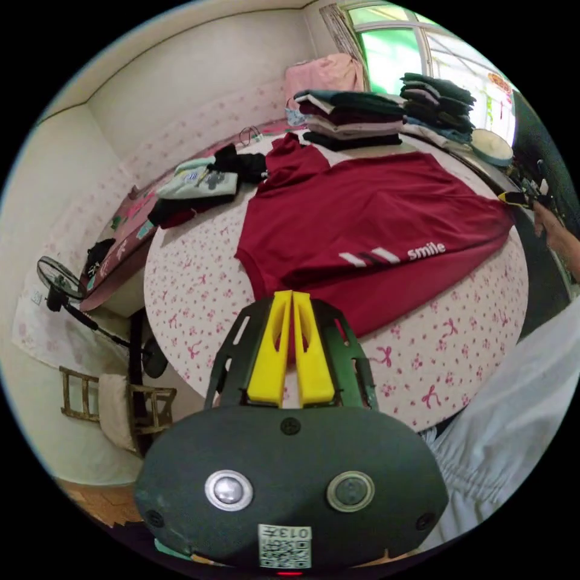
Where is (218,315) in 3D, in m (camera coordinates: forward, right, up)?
(0.249, -0.116, -0.033)

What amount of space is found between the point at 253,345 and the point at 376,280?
0.627 ft

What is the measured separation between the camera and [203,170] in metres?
0.355

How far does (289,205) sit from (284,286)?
0.196m

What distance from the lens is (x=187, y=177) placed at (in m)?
0.338

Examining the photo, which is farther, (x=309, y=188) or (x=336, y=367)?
(x=309, y=188)

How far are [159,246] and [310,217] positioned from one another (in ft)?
1.466

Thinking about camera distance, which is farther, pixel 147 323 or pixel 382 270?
pixel 147 323

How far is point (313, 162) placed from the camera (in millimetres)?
357

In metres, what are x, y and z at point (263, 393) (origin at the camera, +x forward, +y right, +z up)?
(0.061, -0.012, -0.040)

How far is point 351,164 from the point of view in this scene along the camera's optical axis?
35.9cm

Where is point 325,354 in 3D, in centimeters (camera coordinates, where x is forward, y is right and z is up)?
(7.7, 1.6, -2.9)

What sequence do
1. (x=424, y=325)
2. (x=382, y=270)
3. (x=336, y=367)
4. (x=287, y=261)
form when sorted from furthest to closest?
1. (x=287, y=261)
2. (x=382, y=270)
3. (x=424, y=325)
4. (x=336, y=367)

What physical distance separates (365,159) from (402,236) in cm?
30.3

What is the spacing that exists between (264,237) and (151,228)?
0.836 m

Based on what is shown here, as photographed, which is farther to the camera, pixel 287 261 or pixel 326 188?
pixel 326 188

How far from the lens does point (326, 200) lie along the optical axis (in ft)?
0.995

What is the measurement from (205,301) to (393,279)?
0.291m

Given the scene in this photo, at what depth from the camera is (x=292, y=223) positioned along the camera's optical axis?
29.4 cm

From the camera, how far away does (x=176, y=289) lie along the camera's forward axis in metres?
0.300

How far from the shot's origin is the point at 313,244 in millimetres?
262

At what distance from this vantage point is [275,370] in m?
0.070

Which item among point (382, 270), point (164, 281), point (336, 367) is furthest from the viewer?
point (164, 281)
